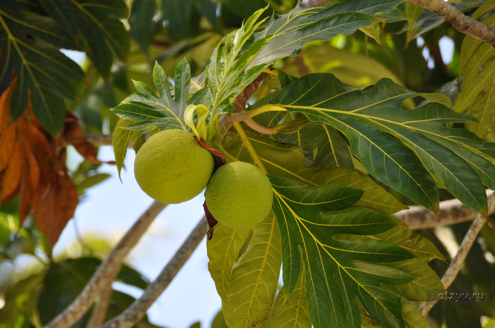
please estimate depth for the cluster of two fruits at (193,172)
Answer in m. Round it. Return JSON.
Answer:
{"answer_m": 0.78}
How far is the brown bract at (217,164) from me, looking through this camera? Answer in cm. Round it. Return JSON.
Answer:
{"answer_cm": 83}
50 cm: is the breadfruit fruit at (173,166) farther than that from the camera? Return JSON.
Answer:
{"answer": true}
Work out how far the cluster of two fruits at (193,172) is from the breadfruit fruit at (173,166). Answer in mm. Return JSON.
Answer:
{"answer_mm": 34}
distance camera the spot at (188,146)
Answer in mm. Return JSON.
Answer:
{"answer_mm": 781}
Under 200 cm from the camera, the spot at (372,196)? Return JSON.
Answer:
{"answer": true}
